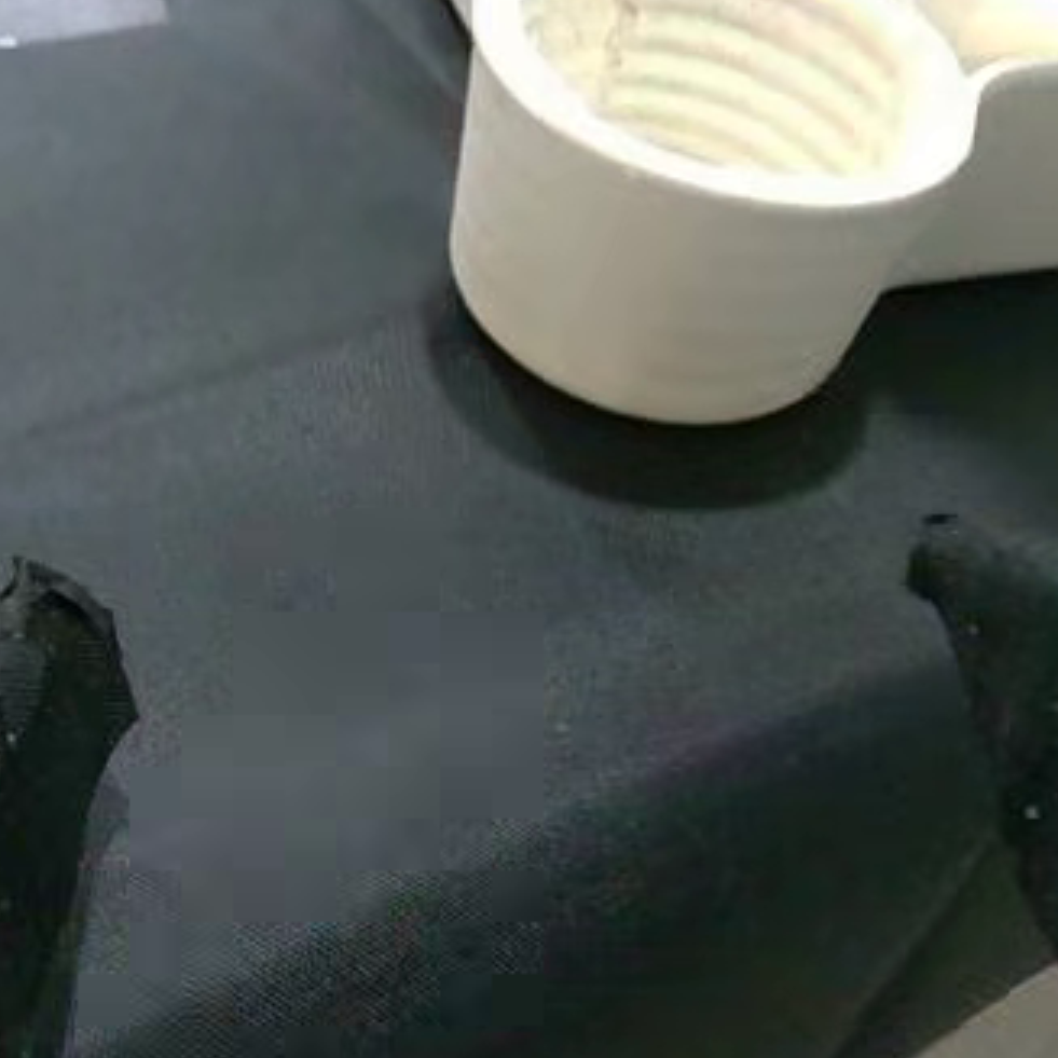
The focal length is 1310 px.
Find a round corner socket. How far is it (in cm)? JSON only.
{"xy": [716, 134], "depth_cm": 18.0}
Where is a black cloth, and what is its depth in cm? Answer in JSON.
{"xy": [551, 820], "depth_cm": 13.7}
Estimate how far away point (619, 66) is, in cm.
17.8
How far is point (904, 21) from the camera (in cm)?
16.5
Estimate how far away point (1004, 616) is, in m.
0.095
